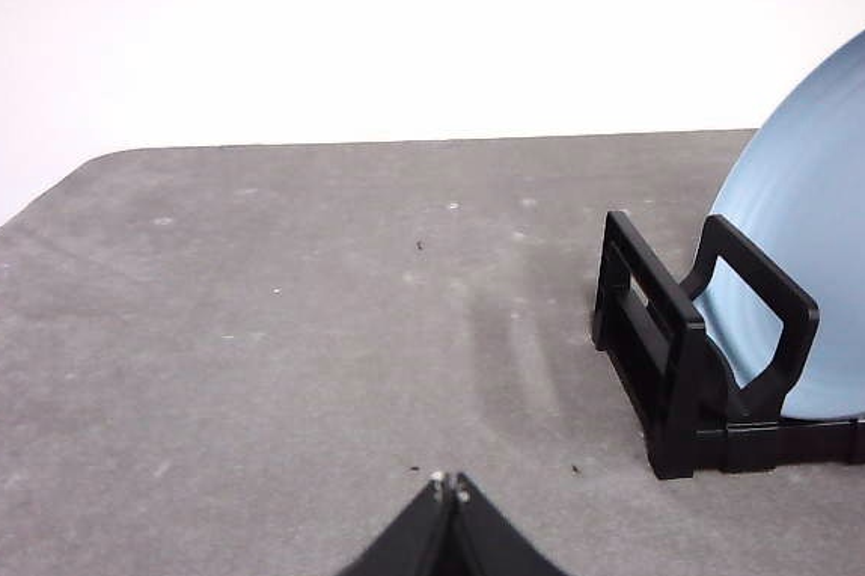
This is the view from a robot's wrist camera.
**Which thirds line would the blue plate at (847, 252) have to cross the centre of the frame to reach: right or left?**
Left

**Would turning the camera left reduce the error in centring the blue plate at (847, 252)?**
No

